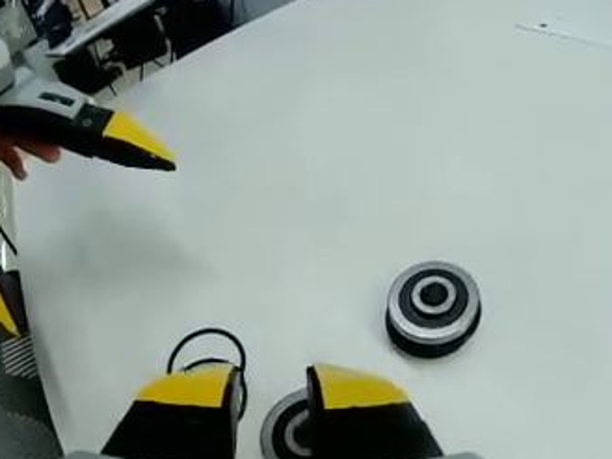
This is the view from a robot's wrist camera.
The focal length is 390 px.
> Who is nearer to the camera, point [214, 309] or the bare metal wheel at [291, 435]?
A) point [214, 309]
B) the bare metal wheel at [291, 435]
B
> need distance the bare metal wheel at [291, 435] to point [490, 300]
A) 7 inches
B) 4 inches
B
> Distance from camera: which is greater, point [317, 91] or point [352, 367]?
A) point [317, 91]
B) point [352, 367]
A
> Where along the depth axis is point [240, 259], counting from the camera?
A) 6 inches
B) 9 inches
B
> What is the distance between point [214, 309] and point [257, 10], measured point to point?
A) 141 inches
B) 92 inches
B
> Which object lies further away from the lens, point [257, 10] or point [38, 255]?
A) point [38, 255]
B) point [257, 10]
B
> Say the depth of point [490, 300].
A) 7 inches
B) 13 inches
A
